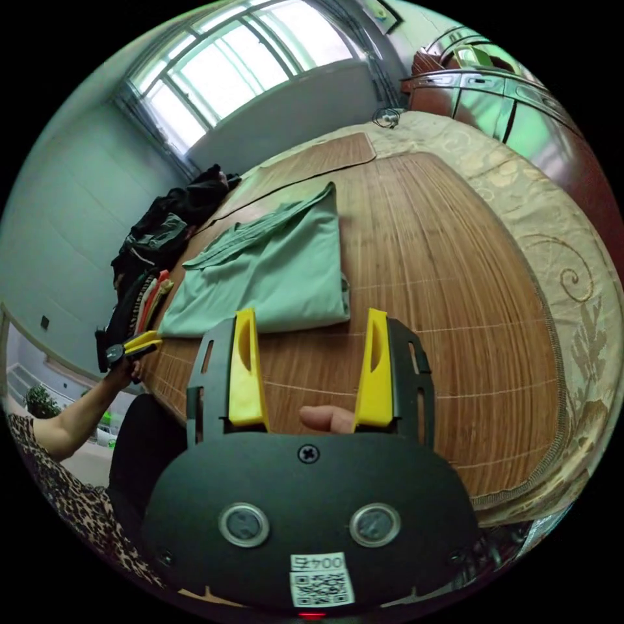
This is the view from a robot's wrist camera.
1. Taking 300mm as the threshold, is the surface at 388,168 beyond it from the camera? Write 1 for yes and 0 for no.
1
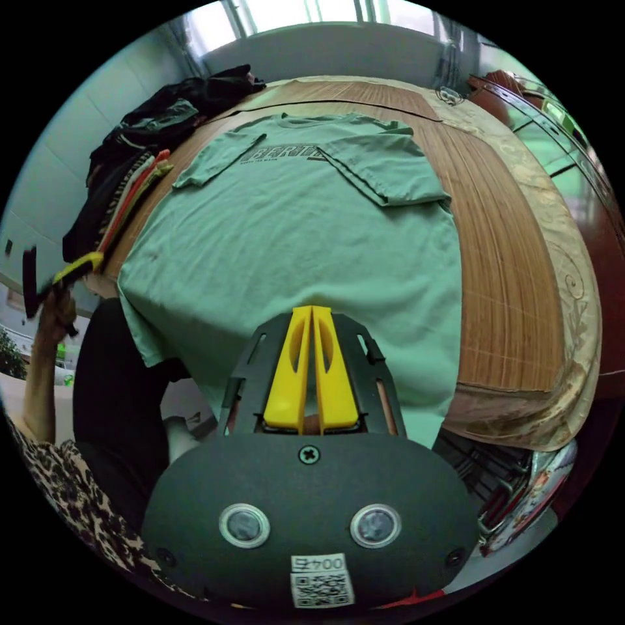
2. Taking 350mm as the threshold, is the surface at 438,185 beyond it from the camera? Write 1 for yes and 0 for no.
0
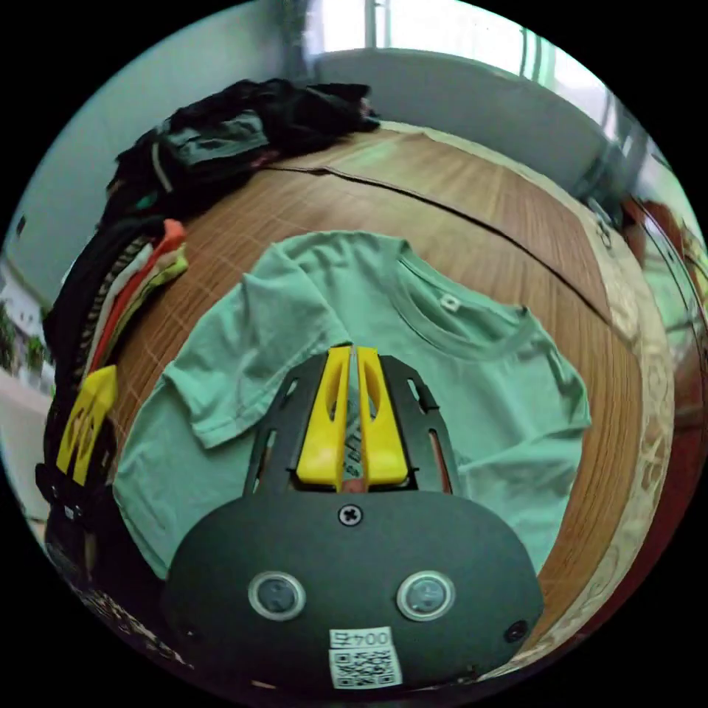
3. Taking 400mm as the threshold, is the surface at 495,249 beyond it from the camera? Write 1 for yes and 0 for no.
0
